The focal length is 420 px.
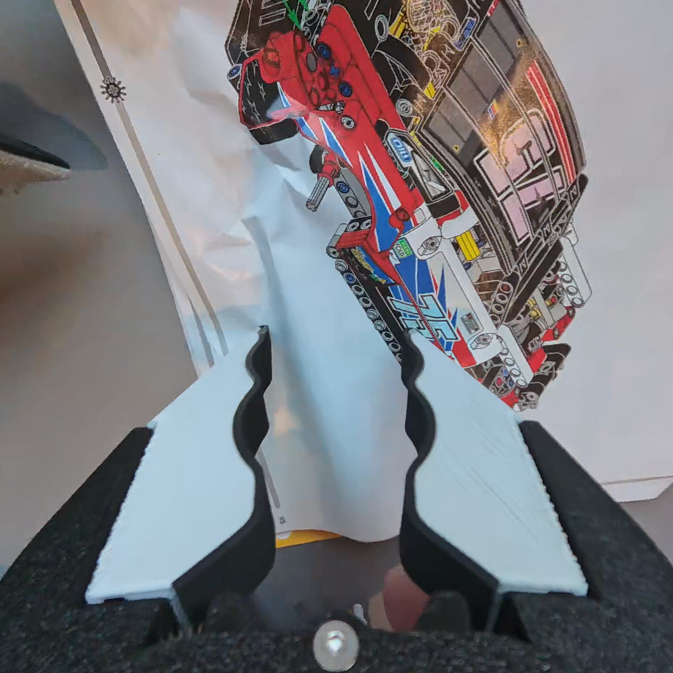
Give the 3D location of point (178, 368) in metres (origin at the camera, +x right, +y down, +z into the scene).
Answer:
(-0.060, 0.014, 0.159)

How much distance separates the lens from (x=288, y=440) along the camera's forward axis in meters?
0.163

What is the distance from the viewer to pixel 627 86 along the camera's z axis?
0.124 metres

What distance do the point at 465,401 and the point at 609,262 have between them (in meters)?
0.086

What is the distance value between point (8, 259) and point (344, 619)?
197 millimetres

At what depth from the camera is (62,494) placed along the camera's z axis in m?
0.170

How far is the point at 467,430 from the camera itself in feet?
0.295

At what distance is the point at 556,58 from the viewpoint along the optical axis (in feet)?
0.394

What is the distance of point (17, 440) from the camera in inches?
6.50

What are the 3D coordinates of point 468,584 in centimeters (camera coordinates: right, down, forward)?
(2.1, 3.9, 6.2)

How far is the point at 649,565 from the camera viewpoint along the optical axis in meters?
0.061

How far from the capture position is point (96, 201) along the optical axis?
14.7 cm

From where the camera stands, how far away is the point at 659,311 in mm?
149

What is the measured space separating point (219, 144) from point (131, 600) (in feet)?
0.392

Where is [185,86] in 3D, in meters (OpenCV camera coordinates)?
(-0.044, -0.071, 0.132)
